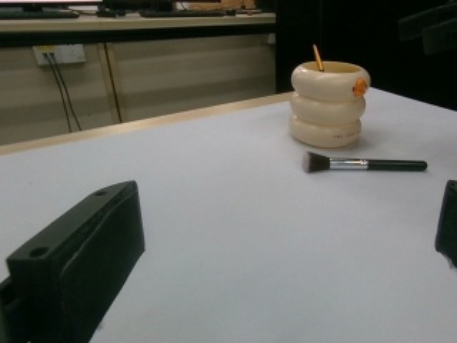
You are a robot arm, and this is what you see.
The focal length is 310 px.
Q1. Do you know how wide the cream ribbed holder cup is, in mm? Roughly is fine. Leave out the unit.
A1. 96

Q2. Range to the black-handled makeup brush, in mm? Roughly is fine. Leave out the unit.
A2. 366

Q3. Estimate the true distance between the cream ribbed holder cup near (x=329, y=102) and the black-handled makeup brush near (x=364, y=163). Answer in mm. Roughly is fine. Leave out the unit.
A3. 88

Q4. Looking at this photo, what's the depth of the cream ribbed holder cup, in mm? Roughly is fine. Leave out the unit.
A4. 385

